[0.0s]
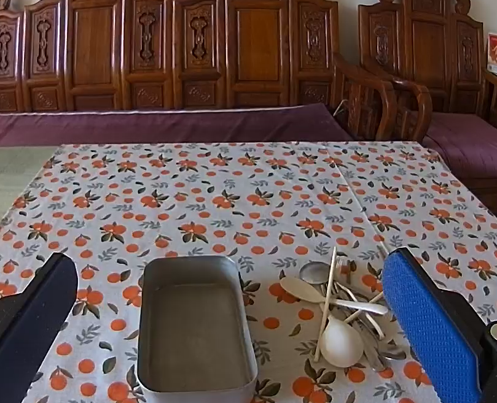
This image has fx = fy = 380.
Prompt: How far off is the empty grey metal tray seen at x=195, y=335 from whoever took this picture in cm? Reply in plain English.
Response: Depth: 45.7 centimeters.

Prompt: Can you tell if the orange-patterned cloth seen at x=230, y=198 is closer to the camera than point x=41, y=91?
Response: yes

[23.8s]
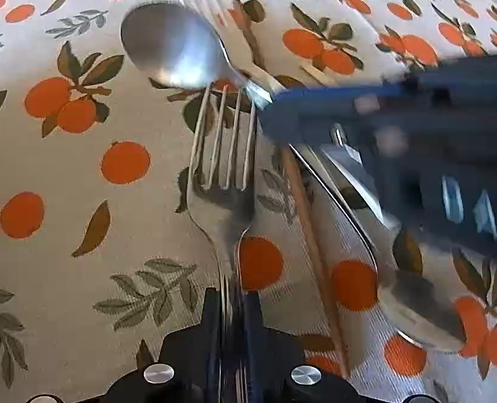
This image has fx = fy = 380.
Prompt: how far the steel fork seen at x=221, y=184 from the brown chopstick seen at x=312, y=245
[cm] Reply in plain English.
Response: Approximately 4.4 centimeters.

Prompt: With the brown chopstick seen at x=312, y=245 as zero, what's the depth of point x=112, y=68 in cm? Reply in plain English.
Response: by 2.9 centimeters

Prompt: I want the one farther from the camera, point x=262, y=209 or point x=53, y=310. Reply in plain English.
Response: That's point x=262, y=209.

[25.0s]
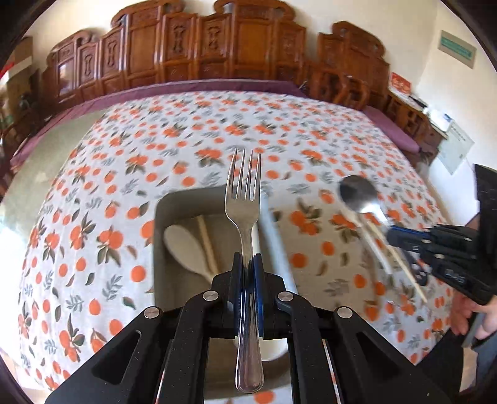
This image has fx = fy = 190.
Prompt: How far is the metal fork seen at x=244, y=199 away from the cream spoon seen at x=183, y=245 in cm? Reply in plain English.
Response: Somewhere around 10.2 centimeters.

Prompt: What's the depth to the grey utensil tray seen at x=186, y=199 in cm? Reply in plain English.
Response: I'd estimate 21.6 centimeters.

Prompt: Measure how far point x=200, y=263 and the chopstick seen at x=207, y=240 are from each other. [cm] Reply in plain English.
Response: Close to 3.3 centimeters.

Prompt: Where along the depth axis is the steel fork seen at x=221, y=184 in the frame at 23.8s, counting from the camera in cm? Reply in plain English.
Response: Looks like 15.2 centimeters.

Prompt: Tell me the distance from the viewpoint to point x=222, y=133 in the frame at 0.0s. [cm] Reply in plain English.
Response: It's 128.7 centimeters away.

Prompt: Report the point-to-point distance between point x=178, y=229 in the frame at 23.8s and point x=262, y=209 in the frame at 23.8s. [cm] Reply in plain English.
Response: Approximately 3.4 centimeters.

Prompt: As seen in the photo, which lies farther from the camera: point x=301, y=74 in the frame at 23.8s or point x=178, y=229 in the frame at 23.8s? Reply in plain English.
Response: Probably point x=301, y=74 in the frame at 23.8s.

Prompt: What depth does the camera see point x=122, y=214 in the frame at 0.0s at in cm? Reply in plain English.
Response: It's 67.5 centimeters away.

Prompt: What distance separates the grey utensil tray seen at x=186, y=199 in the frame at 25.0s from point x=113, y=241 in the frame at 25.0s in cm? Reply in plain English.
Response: About 12.6 centimeters.

